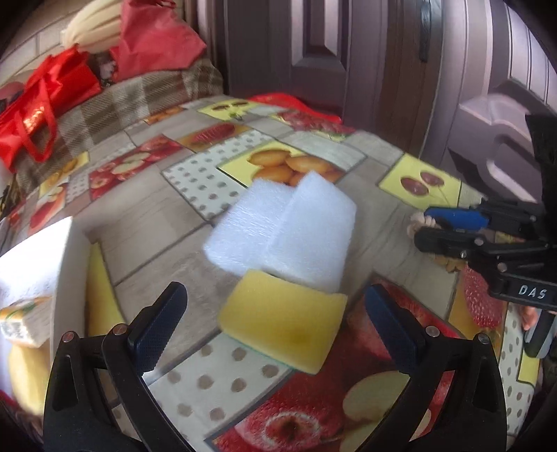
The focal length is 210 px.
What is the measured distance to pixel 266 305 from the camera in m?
0.103

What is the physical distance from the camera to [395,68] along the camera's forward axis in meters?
0.279

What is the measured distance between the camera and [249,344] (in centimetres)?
9.4

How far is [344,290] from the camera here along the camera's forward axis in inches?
5.38

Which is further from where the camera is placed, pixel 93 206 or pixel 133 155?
pixel 133 155

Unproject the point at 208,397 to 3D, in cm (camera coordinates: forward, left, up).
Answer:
(8.9, 3.8, -9.7)

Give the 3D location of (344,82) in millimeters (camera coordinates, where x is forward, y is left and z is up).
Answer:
(498, -202, 426)

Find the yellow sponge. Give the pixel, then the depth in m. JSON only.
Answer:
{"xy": [284, 333], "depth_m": 0.093}

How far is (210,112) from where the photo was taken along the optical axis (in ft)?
1.301

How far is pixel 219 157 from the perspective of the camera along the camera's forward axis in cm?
26.1

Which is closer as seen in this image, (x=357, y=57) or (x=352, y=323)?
(x=352, y=323)

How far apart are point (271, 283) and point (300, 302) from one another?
19 millimetres

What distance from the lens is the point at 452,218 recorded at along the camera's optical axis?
13.0cm

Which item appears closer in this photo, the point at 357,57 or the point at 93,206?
the point at 93,206

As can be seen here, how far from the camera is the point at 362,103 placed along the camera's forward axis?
19.30 inches

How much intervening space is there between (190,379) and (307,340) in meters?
0.075

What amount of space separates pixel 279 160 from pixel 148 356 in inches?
9.29

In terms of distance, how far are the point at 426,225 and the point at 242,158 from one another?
8.57 inches
